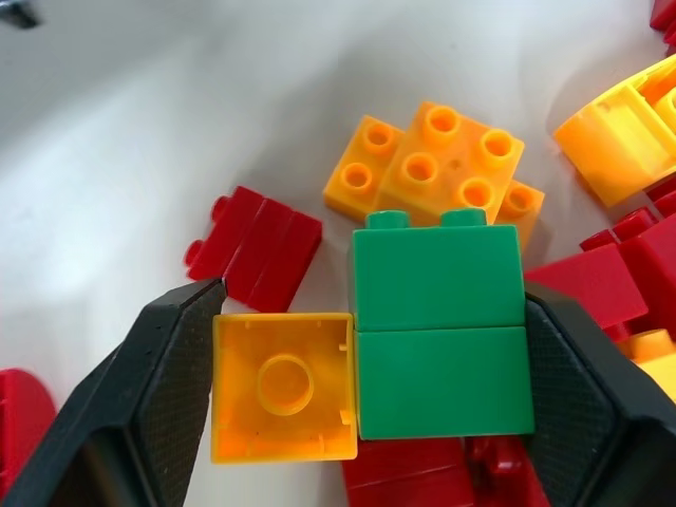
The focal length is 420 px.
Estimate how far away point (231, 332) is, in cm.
8.8
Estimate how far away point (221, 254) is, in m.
0.120
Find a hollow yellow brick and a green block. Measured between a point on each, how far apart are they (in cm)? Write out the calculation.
Hollow yellow brick: at (280, 386), depth ≈ 8.7 cm
Green block: at (438, 338), depth ≈ 8.1 cm
Difference across the image ≈ 3.3 cm
Depth difference = 8.7 - 8.1 = 0.6 cm
Total distance = √(difference across the image² + depth difference²) = √(3.3² + 0.6²) = 3.4 cm
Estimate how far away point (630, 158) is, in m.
0.122
